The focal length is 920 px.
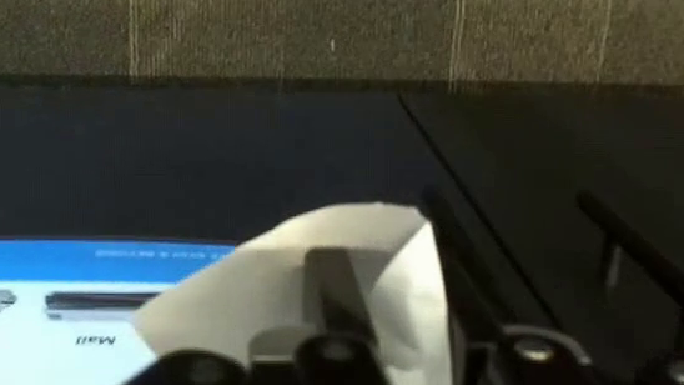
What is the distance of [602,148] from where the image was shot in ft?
2.285

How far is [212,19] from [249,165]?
0.291 m

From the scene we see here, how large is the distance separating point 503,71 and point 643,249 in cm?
47.7

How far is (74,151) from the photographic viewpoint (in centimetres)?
60.4

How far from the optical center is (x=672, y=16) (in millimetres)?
890

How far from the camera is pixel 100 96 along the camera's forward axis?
747 mm

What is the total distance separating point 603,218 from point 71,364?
0.272 meters

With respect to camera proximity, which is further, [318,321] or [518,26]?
[518,26]

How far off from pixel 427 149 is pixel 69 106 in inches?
11.13

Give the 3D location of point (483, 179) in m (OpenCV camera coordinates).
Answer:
(0.089, -0.009, 0.607)

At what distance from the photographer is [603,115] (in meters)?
0.786

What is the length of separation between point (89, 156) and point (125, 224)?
12.8 cm

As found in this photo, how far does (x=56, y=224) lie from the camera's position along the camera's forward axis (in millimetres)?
478

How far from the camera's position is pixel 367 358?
0.422 feet

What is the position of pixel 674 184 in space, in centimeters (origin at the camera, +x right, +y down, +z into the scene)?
(21.0, -0.5, 62.3)

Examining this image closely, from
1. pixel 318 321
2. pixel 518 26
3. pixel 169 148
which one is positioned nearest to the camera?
pixel 318 321

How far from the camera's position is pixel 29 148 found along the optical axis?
1.986 feet

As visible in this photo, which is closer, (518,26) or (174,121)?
(174,121)

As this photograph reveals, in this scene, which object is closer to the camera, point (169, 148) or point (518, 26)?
point (169, 148)

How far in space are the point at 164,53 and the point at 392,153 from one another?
306mm

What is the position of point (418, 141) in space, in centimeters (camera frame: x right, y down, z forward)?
(5.4, -3.7, 67.7)

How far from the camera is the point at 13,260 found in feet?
1.420

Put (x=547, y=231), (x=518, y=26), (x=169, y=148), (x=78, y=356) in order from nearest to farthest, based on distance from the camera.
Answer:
1. (x=78, y=356)
2. (x=547, y=231)
3. (x=169, y=148)
4. (x=518, y=26)
